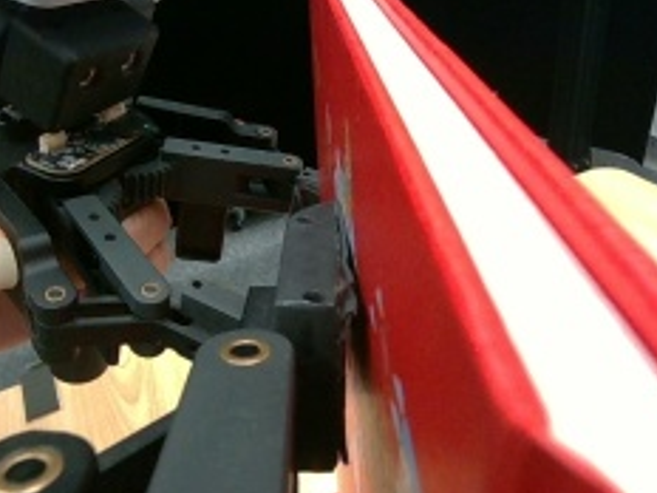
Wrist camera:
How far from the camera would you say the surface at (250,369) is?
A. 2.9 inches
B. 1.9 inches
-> A
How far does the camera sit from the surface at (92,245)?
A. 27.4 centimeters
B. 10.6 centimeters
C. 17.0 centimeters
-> C
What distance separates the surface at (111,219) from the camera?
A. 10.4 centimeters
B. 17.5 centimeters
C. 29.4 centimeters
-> B
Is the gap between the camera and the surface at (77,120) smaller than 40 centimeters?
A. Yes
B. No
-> A
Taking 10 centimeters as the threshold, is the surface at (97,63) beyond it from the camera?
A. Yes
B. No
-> A
